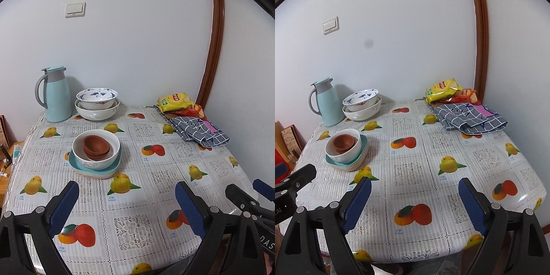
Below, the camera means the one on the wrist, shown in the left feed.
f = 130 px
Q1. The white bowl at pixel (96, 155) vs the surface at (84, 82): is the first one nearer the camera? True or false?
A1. True

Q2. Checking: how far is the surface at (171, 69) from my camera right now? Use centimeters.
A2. 65.7 centimeters

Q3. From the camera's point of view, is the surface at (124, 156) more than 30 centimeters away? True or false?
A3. True

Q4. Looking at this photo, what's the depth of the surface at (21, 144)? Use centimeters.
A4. 54.2 centimeters

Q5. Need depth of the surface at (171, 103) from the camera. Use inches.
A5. 25.1 inches

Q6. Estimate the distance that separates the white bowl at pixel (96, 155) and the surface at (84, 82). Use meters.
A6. 0.436 meters

